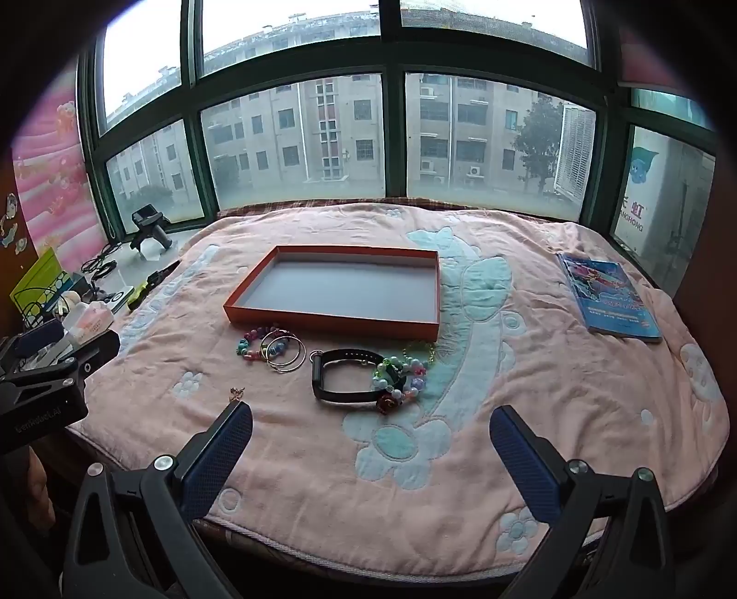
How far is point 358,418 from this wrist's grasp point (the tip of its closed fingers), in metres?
0.15

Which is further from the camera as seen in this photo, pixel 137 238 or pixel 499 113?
pixel 137 238

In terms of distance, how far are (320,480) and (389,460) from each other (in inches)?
2.50

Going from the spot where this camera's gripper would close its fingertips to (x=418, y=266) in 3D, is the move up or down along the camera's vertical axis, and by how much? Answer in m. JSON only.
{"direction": "up", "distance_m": 0.124}

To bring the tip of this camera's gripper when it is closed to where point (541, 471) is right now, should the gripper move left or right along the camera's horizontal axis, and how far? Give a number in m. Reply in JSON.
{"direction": "right", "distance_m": 0.048}

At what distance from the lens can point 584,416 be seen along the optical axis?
0.755 ft

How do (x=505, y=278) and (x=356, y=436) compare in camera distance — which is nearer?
(x=356, y=436)

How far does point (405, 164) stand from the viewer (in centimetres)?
67.0

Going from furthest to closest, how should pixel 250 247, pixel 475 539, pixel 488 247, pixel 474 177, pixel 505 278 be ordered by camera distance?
pixel 474 177, pixel 250 247, pixel 488 247, pixel 505 278, pixel 475 539

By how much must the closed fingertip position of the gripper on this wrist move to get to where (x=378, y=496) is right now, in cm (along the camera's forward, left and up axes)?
(7.2, -0.6, -11.2)

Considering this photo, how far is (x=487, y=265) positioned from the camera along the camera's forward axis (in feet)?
1.58

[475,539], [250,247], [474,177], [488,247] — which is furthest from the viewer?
[474,177]

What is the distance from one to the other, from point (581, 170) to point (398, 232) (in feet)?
2.03

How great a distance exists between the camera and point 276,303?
0.41 meters

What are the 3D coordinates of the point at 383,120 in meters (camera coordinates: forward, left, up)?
(0.601, -0.034, 0.504)

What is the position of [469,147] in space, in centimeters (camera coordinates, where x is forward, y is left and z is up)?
(62.0, -26.3, 44.9)

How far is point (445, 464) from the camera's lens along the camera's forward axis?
8.70 inches

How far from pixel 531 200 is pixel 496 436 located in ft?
2.69

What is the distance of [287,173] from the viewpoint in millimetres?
735

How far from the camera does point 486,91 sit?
502mm

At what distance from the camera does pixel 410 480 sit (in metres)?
0.21

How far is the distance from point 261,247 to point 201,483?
23.36 inches

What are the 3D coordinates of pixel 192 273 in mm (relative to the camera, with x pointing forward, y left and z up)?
(525, 384, 96)

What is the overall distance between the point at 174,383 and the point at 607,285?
735mm

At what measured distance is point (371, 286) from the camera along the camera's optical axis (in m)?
0.44

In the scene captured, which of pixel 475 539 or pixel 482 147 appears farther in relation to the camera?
pixel 482 147

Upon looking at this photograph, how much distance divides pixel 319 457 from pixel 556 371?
0.28 meters
